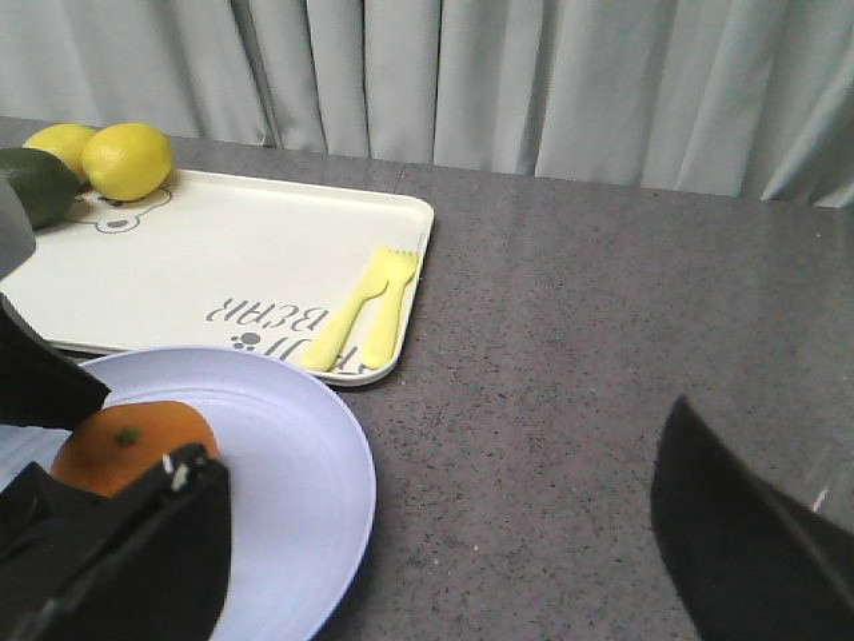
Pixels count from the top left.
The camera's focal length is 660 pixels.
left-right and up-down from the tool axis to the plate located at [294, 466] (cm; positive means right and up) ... [-7.6, -14.2]
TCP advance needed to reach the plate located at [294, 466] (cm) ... 21.3
